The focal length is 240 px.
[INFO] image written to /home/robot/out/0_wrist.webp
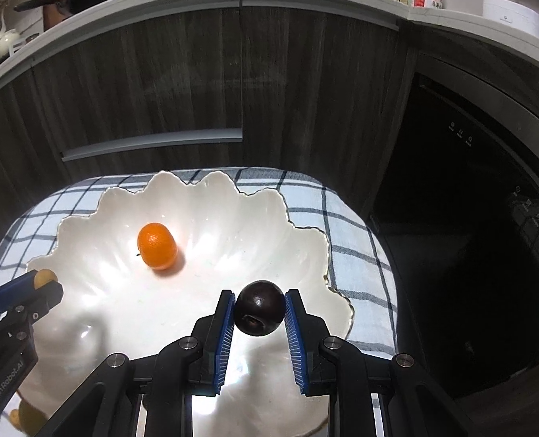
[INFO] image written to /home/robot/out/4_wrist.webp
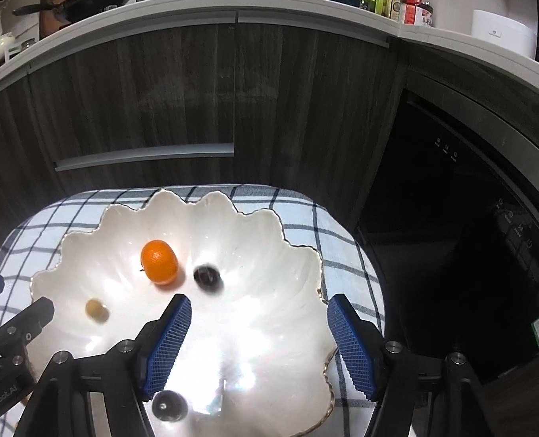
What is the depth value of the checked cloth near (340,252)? 29.6 centimetres.
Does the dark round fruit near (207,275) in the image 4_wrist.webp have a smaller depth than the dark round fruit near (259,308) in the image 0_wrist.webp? No.
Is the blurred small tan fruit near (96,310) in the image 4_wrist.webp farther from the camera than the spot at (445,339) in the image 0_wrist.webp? No.
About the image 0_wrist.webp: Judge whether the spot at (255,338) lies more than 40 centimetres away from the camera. No.
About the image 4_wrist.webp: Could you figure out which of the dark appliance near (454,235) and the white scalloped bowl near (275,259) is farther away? The dark appliance.
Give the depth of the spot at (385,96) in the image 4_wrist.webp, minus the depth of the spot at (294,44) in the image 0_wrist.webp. 9.8 centimetres.
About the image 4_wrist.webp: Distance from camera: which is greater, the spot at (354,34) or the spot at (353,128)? The spot at (353,128).
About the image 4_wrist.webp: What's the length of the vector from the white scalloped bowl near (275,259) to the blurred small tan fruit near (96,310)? 19.2 centimetres.
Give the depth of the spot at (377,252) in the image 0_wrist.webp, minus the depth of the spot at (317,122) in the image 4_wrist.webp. -31.8 centimetres.
